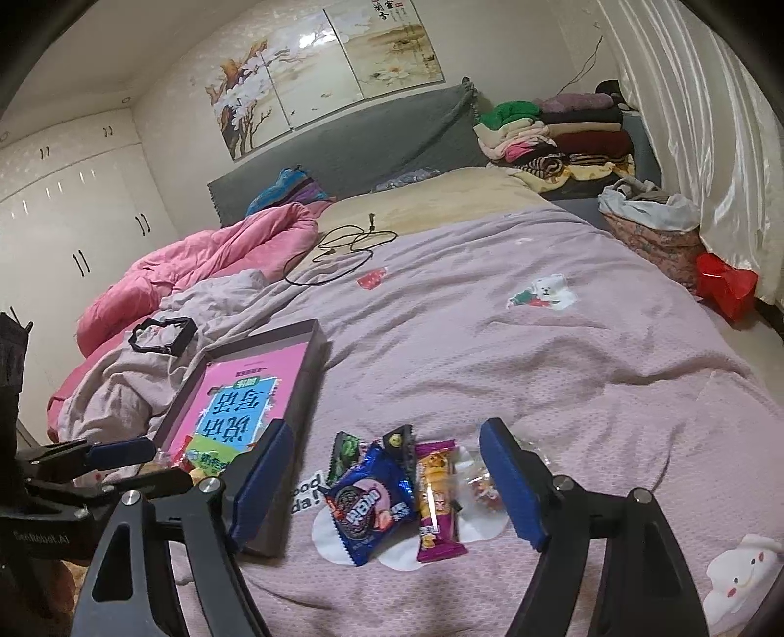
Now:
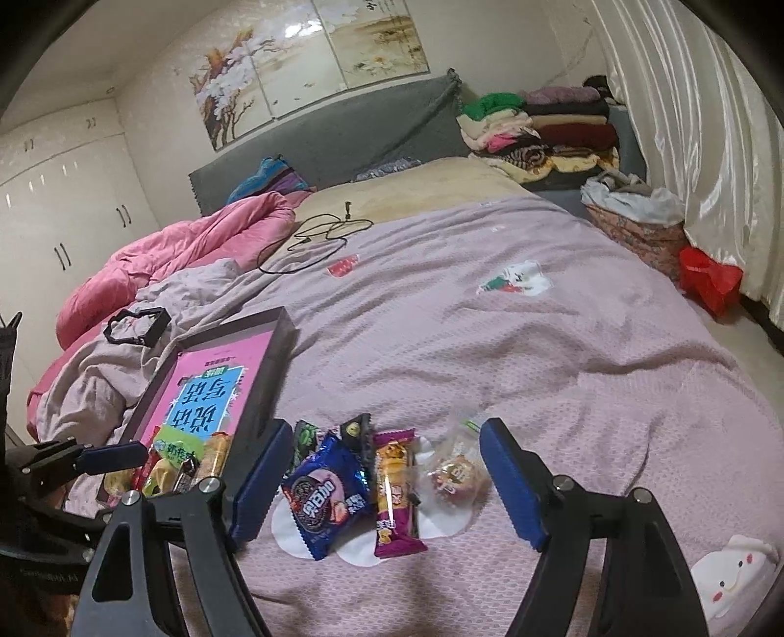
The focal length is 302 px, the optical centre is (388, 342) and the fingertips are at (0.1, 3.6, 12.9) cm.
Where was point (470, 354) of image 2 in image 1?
[505, 367]
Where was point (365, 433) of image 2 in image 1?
[407, 444]
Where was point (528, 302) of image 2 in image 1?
[556, 316]
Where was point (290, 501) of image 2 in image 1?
[333, 510]
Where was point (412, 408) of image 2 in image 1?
[451, 419]
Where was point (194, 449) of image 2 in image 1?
[230, 459]
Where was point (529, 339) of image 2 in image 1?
[559, 352]
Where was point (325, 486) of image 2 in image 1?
[370, 495]
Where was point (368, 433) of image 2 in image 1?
[410, 444]
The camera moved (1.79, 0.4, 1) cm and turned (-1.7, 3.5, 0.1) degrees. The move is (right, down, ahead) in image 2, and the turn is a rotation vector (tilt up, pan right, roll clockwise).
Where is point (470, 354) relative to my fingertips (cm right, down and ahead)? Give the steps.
Match in image 1: (505, 367)
Lens distortion: too large to triangulate
Depth ≈ 24.5 cm
Right of the camera ≈ 6.8 cm
Down from the camera ≈ 1.0 cm
Offset = (right, down, depth) − fingertips = (6.8, 1.0, 24.5) − (0.1, 3.6, 12.9) = (6.7, -2.6, 11.6) cm
Between the fingers? no
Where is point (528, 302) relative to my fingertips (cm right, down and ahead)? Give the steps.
Match in image 1: (556, 316)
Lens distortion: too large to triangulate
Depth ≈ 27.3 cm
Right of the camera ≈ 13.8 cm
Down from the camera ≈ -4.0 cm
Offset = (right, down, depth) − fingertips = (13.8, -4.0, 27.3) − (0.1, 3.6, 12.9) = (13.7, -7.6, 14.4) cm
Between the fingers? no
